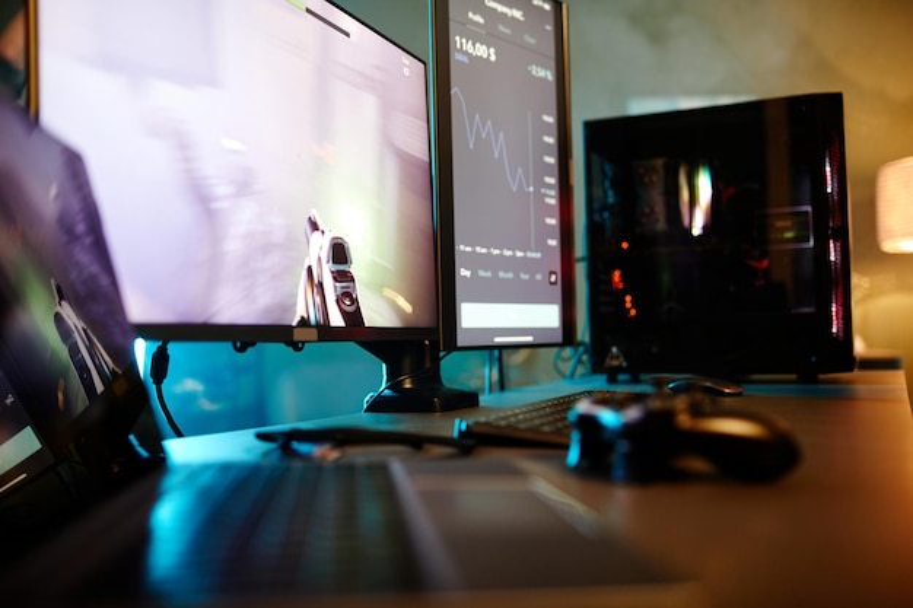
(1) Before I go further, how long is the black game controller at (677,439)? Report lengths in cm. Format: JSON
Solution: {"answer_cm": 14.6}
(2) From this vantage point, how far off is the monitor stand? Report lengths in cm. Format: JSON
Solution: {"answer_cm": 130.9}
